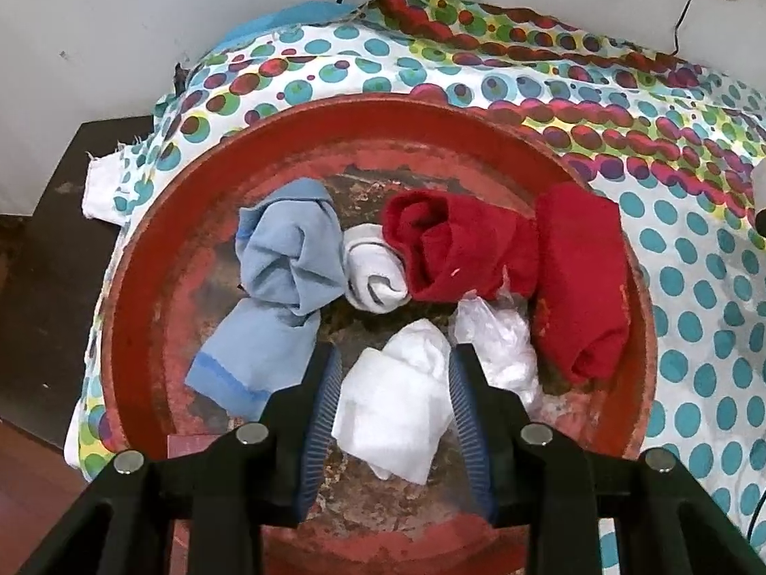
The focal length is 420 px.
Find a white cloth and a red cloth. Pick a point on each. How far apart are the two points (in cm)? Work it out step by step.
White cloth: at (375, 283), depth ≈ 20.7 cm
Red cloth: at (455, 243), depth ≈ 19.2 cm
Gap across the image ≈ 4.3 cm
Depth gap = 20.7 - 19.2 = 1.5 cm
Total distance = √(gap across the image² + depth gap²) = √(4.3² + 1.5²) = 4.6 cm
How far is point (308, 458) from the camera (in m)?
0.072
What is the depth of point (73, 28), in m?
0.408
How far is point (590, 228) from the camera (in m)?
0.217
